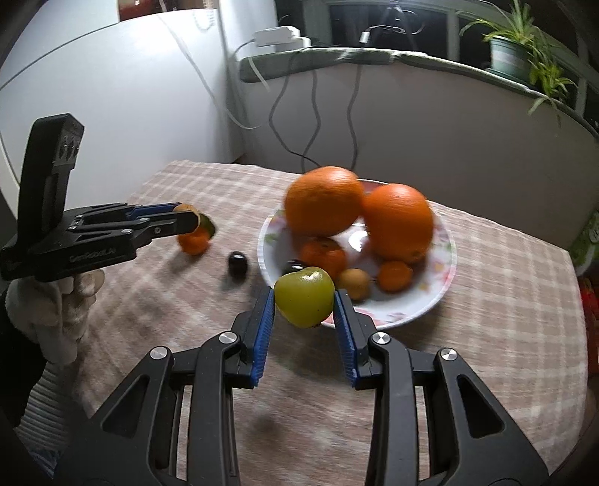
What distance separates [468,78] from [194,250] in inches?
23.06

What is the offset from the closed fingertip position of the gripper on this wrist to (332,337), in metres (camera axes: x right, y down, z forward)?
(0.023, 0.043, 0.039)

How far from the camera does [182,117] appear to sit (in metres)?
0.47

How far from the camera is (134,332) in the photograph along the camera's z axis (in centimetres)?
17.2

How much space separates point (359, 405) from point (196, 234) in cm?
22.1

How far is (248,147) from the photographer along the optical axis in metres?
0.70

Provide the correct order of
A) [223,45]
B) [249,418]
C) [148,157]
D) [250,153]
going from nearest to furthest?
[249,418] < [148,157] < [223,45] < [250,153]

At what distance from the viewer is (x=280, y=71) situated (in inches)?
18.58

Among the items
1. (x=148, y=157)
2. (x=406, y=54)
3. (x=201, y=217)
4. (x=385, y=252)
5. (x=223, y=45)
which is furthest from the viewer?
(x=223, y=45)

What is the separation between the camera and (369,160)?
563 millimetres

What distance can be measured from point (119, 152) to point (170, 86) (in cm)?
20.1

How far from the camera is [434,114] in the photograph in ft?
1.31

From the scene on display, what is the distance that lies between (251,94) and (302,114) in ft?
0.59

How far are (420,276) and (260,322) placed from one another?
0.479ft

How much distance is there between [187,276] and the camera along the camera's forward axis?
22.4 cm

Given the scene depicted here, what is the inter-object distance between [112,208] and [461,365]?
26.4 cm

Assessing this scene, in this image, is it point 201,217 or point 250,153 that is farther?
point 250,153

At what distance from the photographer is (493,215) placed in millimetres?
465

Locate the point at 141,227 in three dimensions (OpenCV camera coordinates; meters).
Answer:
(-0.111, -0.006, 0.132)

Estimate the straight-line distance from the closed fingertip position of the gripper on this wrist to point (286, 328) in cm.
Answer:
6.3

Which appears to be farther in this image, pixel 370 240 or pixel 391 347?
pixel 370 240

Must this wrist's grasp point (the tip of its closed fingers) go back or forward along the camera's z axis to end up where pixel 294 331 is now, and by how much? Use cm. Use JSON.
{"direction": "forward", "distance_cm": 4.6}

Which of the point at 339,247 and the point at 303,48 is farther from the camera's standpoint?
the point at 303,48

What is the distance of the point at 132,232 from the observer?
11.6 cm

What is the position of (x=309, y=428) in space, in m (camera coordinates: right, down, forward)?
(0.005, 0.130, 0.115)

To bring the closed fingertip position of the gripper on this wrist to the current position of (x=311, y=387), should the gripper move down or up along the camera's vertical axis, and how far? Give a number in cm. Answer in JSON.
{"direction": "down", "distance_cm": 7.2}

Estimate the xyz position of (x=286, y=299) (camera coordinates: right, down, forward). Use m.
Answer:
(-0.007, 0.032, 0.112)
